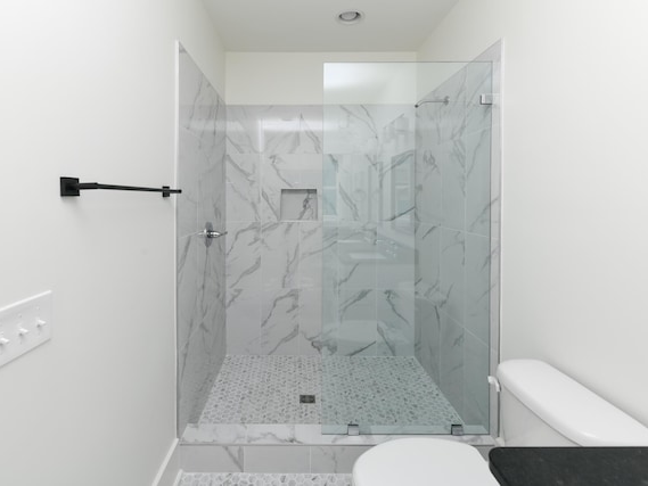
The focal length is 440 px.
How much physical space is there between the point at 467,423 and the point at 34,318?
1.91m

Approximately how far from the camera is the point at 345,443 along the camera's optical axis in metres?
2.07

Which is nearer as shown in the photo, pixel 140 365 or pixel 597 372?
pixel 597 372

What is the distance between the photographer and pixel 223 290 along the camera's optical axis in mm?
3340

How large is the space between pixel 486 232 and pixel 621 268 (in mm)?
854

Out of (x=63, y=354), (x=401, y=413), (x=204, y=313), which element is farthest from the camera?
(x=204, y=313)

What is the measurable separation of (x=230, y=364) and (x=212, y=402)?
2.08ft

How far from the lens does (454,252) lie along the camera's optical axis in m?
2.23

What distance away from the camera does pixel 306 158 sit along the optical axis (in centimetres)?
333

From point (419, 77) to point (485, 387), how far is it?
1579 millimetres

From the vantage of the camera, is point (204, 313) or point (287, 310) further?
point (287, 310)

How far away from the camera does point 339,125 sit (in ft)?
7.22

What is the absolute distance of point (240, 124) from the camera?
10.9ft

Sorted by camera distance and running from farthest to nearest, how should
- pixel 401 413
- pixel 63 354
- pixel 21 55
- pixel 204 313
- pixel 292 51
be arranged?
pixel 292 51, pixel 204 313, pixel 401 413, pixel 63 354, pixel 21 55

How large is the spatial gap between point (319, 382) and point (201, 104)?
187cm

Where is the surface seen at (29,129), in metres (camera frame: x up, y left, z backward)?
(0.24, 0.63, -0.96)

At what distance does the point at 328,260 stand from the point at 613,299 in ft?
4.45

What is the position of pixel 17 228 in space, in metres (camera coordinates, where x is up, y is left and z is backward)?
(0.03, 0.63, -0.93)

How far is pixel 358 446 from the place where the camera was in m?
2.06

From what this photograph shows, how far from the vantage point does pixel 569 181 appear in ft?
4.73

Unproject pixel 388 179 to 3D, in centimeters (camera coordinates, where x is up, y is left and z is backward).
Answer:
(32, -33, -222)

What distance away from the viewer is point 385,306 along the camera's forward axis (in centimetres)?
232
